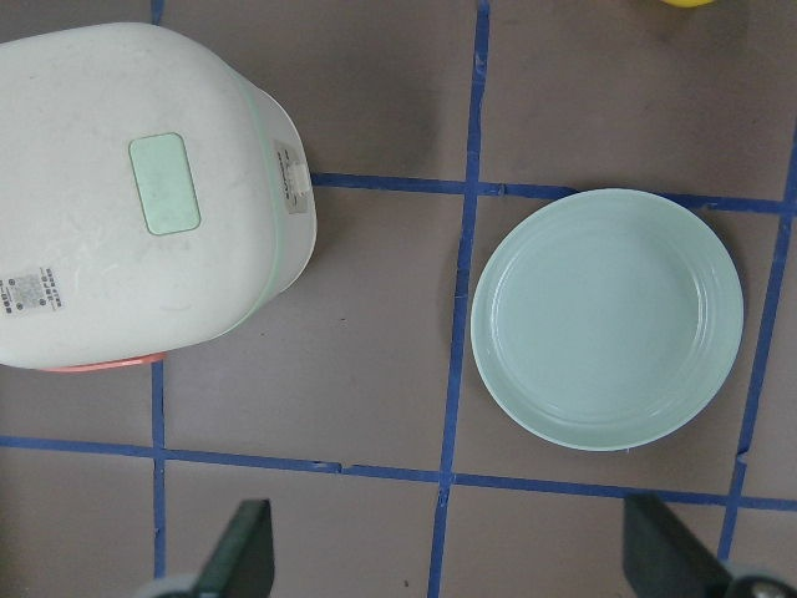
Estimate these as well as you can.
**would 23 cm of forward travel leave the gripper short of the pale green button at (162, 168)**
nope

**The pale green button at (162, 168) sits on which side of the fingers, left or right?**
left

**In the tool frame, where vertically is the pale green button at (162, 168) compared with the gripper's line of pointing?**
up 10.9 cm

